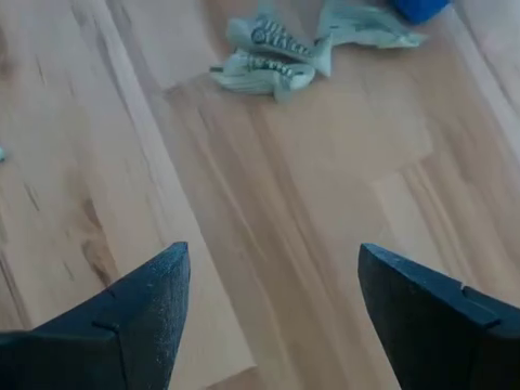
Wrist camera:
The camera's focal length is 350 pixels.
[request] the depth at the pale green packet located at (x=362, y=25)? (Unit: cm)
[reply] 18.2cm
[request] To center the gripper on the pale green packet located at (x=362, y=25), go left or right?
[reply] right
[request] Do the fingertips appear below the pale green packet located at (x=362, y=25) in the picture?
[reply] yes
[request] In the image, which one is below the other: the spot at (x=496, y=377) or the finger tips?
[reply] the spot at (x=496, y=377)
